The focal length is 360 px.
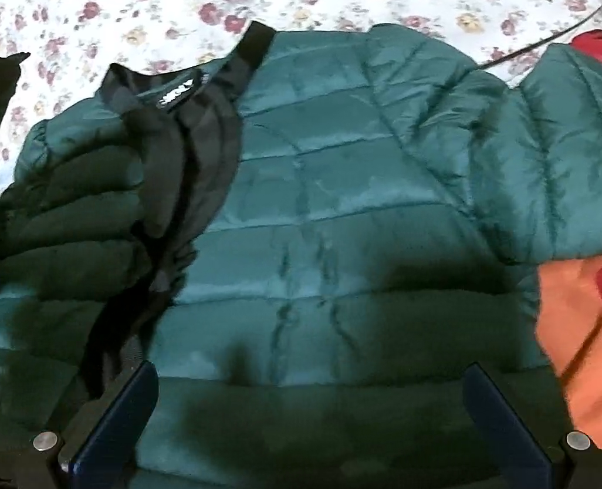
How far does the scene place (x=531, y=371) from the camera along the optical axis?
13.2 centimetres

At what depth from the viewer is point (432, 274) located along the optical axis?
0.17 metres

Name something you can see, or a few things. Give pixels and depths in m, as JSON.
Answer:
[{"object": "jacket", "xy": [361, 225], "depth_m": 0.199}]

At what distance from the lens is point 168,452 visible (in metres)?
0.13

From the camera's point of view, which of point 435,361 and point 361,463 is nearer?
point 361,463

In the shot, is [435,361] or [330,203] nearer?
[435,361]

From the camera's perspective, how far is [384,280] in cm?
17.7

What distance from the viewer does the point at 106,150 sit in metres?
0.29

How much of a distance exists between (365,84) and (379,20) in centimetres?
11.3

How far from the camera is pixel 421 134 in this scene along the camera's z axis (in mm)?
204

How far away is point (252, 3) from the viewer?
304 millimetres

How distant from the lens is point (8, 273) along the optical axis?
237mm

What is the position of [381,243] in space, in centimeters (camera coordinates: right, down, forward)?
(4.3, 0.0, 18.8)

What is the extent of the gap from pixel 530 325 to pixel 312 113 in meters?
0.20

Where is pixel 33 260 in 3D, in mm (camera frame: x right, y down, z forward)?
(-221, 11, 239)

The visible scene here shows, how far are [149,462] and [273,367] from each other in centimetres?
7.5

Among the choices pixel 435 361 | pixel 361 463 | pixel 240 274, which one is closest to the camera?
pixel 361 463

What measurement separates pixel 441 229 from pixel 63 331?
9.25 inches
